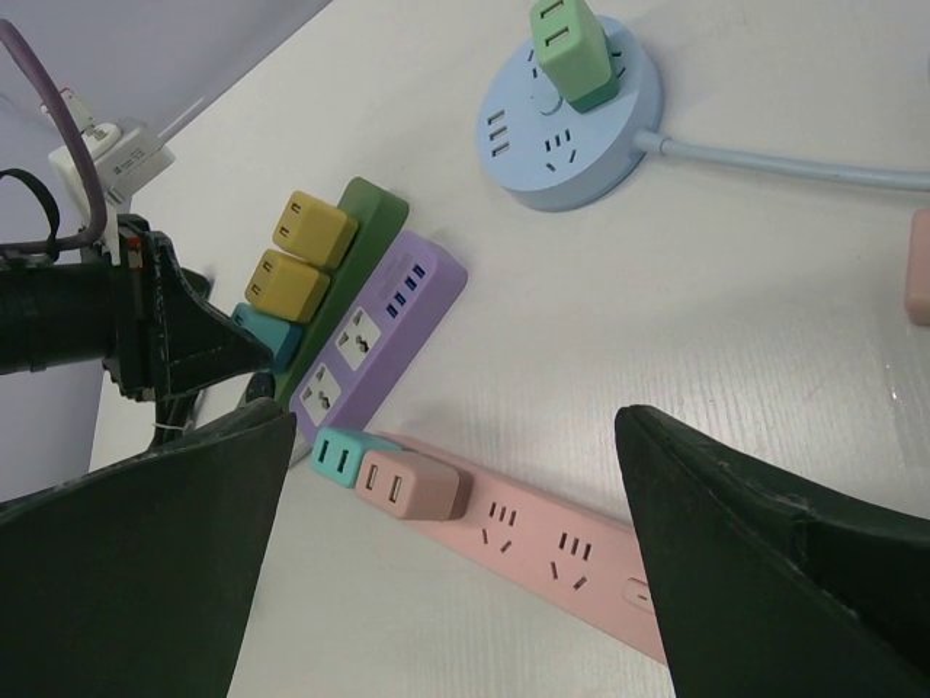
- Panning a tight window horizontally from the dark green power strip seen at x=379, y=211 toward the long pink power strip seen at x=563, y=551: is that a pan to the left or right?
- Right
- Suppose the photo is turned upside down. Does the teal plug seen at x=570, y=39 end up nearer the top than the long pink power strip seen at x=563, y=551?
- No
- If I put my fingers on the right side of the dark green power strip seen at x=379, y=211, from the camera's view, are they between the dark green power strip seen at x=379, y=211 and the teal plug?
- Yes
- Suppose a person claims the teal plug is farther from the lens than the dark green power strip seen at x=379, y=211. Is that person right or wrong?
- Wrong
- Would the dark green power strip seen at x=379, y=211 need a longer hook than the teal plug to pull it in to the camera?
- Yes
